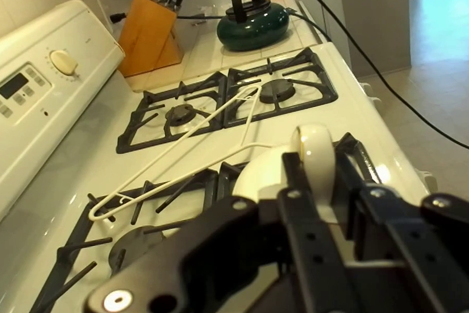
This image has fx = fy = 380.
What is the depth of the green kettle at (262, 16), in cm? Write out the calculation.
True size ≈ 18.8 cm
Opposite edges: (231, 7), (288, 24)
Size in pixels = √((288 − 231)² + (24 − 7)²) = 59 px
Distance = focal length × true size / size in pixels = 380 × 18.8 / 59 = 121.1 cm
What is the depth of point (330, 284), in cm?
7.9
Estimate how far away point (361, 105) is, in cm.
72.1
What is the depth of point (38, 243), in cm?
61.8
